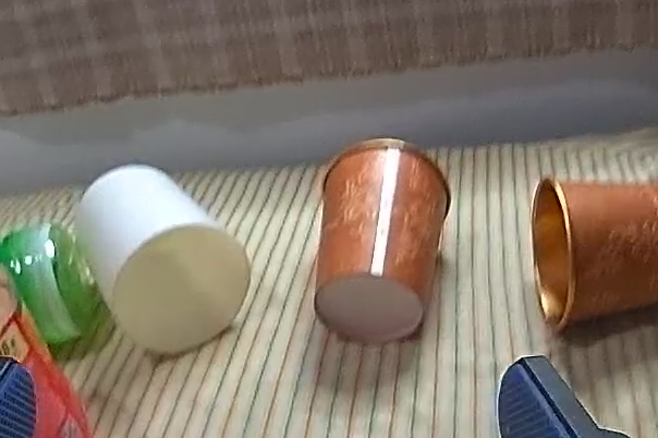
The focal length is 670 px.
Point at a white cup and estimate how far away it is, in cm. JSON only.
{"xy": [172, 276], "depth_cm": 32.4}
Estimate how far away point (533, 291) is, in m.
0.331
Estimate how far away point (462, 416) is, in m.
0.273
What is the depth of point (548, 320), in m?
0.310
